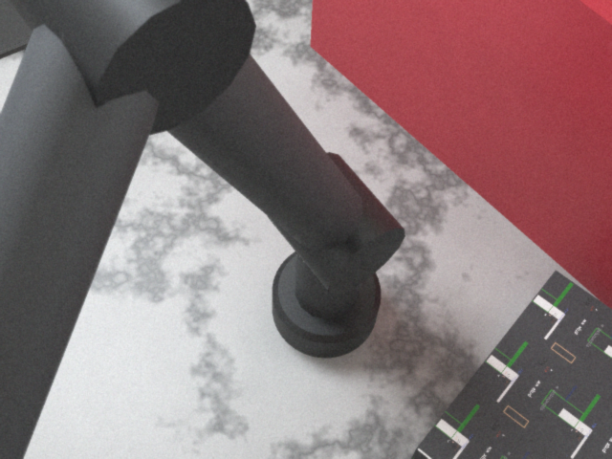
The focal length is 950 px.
Pixel (155, 138) appears at a camera distance of twenty-seven inches.
The range from the camera to pixel (563, 319) is twenty-four inches.
Between pixel (563, 319) and pixel (92, 116), the distance is seventeen inches.
Measured from the camera, pixel (343, 311) is twenty-three inches away.
Of pixel (18, 247) and pixel (373, 44), the one sitting further away is pixel (373, 44).
Pixel (422, 1) lies at roughly twenty-three inches from the camera.
The distance from the camera to pixel (92, 116) comes out to ten inches.
